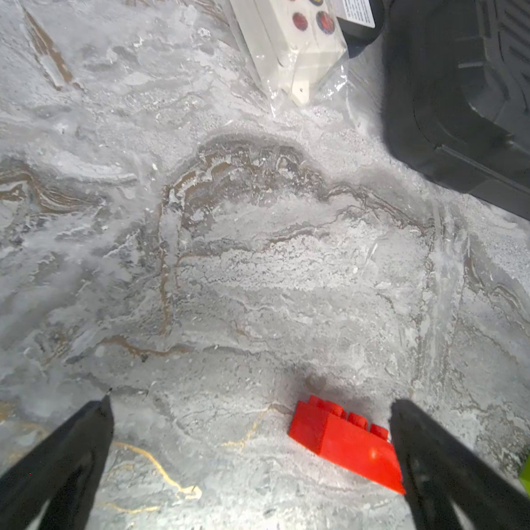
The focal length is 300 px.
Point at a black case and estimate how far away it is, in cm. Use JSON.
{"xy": [506, 118], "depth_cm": 19.4}
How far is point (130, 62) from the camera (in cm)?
18.8
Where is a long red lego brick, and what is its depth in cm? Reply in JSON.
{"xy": [329, 431], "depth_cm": 14.7}
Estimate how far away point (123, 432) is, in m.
0.14
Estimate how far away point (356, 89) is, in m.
0.26
